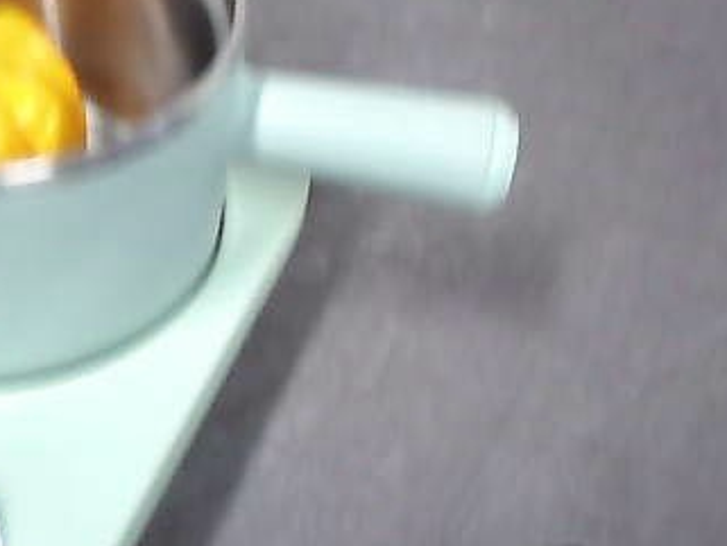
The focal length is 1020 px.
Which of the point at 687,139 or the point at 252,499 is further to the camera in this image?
the point at 687,139

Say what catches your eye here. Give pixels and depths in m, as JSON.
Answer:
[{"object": "bare grey table", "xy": [626, 370], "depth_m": 0.406}]

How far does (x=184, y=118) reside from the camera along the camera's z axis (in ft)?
0.84

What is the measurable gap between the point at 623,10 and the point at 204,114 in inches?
14.31

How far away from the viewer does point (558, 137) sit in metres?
0.49

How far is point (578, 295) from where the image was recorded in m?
0.43

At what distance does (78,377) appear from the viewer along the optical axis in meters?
0.30

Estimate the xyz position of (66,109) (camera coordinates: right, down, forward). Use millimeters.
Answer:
(-91, -50, 312)

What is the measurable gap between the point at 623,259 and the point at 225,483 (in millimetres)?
203

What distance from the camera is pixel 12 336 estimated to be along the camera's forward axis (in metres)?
0.27

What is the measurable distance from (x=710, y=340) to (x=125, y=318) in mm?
245

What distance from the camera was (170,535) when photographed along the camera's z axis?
0.33 metres

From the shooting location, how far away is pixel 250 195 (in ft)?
1.17

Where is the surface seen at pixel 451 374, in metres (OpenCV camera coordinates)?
(0.034, 0.039, 0.391)

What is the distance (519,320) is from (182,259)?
0.534 feet

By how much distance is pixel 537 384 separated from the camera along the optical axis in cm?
39.5

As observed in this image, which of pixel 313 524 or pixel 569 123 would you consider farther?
pixel 569 123

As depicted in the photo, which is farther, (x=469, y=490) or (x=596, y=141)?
(x=596, y=141)
